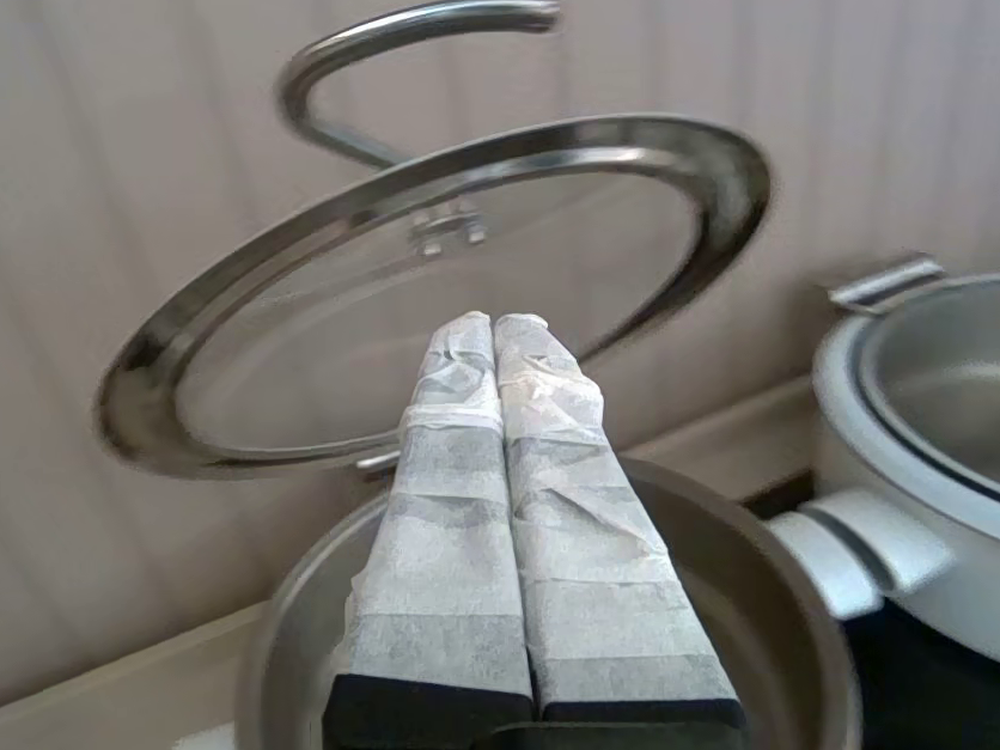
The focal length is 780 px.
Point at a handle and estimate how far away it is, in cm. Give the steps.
Position in the image: (870, 554)
Edges: (827, 496), (901, 595)
Span in the image = sqrt((901 - 827)**2 + (595 - 496)**2) = 124 px
Physical span ~ 7.1 cm
Depth = focal length * physical span / span in the image = 780 * 7.1 / 124 = 44.7 cm
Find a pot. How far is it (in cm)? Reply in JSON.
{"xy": [997, 518], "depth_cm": 43.1}
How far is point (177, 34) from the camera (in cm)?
42.8
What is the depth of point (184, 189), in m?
0.467
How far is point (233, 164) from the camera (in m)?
0.471
